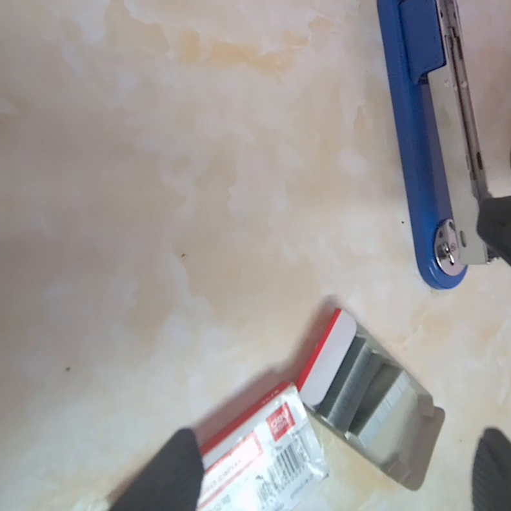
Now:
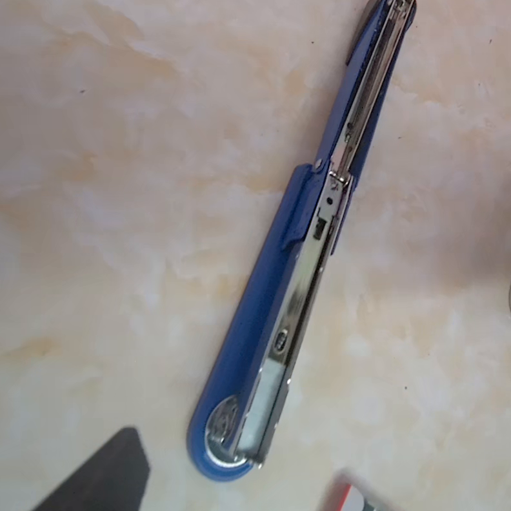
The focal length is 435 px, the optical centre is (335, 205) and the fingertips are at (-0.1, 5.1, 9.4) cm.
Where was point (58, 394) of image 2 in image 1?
out of view
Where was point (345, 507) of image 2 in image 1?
[333, 335]
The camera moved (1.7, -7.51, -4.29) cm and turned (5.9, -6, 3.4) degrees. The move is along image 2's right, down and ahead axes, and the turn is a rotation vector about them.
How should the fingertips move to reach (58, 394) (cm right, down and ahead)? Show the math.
Same point in image 1: out of view, so can't triangulate
Estimated depth ~ 17.8 cm
Right of the camera ~ -11.4 cm
Down from the camera ~ 7.3 cm
Offset = (right, down, depth) - fingertips = (-11.4, 7.3, 17.8) - (-0.1, 5.1, 9.4) = (-11.3, 2.2, 8.4) cm
Between the fingers? no
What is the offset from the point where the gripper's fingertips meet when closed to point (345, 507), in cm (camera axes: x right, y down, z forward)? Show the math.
Same point in image 1: (333, 335)
Lens distortion: small, but non-square pixels can throw off triangulation
Estimated depth ~ 22.1 cm
Right of the camera ~ 0.5 cm
Down from the camera ~ 14.4 cm
Offset = (right, down, depth) - fingertips = (0.5, 14.4, 22.1) - (-0.1, 5.1, 9.4) = (0.6, 9.3, 12.7) cm
Between the fingers? no
